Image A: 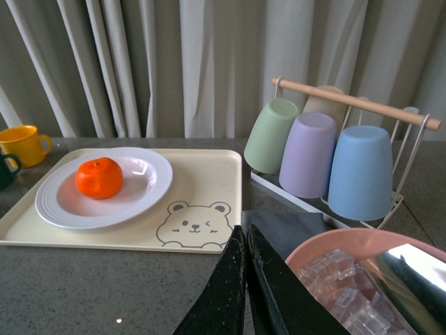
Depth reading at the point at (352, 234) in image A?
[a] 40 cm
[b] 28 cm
[b] 28 cm
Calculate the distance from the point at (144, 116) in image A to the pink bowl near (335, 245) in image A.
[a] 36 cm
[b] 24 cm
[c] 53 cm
[c] 53 cm
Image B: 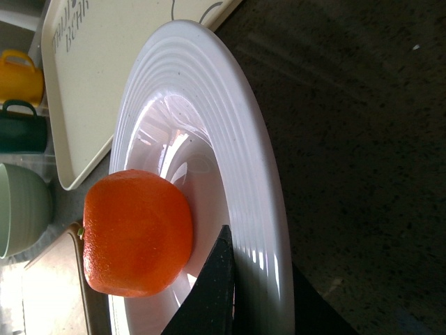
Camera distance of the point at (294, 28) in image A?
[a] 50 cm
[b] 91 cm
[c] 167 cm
[a] 50 cm
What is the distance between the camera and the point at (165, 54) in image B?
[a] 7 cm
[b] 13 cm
[b] 13 cm
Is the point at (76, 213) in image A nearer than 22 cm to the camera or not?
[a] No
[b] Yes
[a] No
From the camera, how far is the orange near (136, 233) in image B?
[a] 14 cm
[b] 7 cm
[a] 14 cm
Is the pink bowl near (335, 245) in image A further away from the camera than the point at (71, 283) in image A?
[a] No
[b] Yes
[a] No
